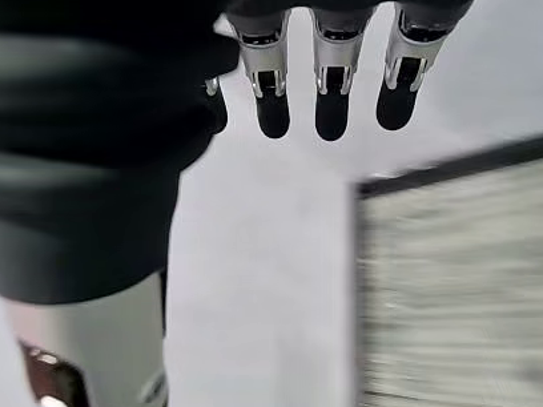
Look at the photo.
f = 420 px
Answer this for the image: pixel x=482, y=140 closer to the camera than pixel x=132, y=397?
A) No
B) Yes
A

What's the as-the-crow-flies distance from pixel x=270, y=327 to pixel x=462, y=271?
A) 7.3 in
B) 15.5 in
B

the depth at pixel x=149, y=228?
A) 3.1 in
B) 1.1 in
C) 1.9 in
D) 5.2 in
A

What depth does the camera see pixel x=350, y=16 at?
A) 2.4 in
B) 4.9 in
B

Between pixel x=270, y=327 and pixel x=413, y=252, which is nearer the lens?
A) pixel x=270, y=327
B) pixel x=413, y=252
A

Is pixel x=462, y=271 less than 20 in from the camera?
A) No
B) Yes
A

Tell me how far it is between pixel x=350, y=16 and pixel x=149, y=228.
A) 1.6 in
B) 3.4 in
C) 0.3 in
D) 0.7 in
B

